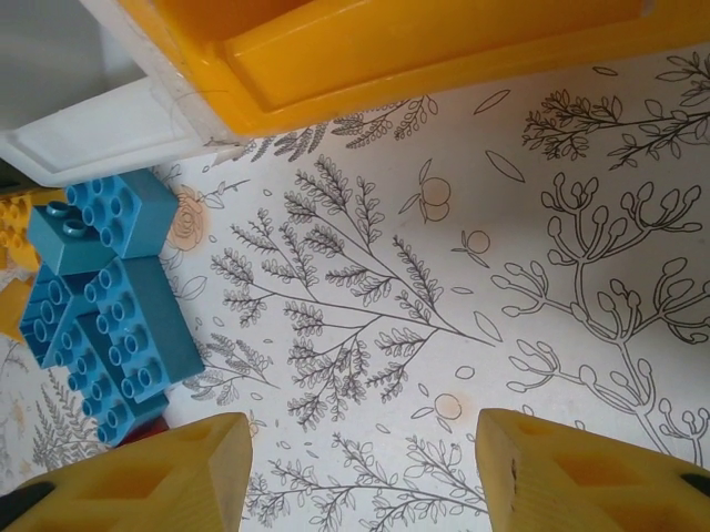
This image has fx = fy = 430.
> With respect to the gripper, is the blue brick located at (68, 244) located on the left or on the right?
Left
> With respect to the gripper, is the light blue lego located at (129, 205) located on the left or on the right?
Left
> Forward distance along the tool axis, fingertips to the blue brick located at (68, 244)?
About 4.4 in
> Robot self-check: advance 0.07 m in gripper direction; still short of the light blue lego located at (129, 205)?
Yes
